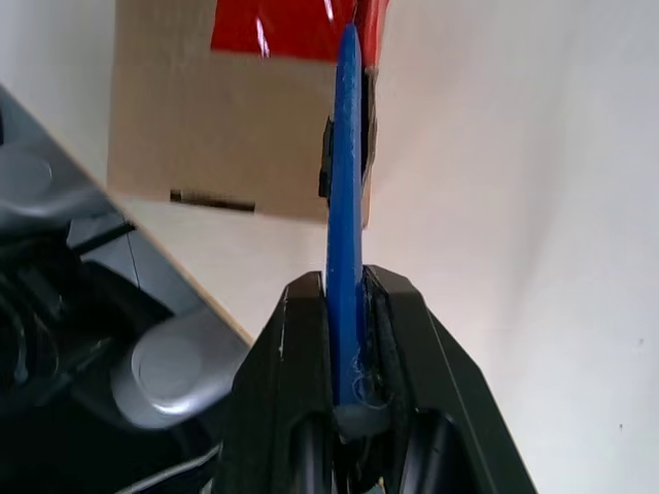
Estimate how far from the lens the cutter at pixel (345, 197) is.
It's roughly 8.5 cm from the lens.
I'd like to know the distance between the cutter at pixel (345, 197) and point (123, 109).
I get 10.2 cm.
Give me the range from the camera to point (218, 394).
About 40.5 cm from the camera.
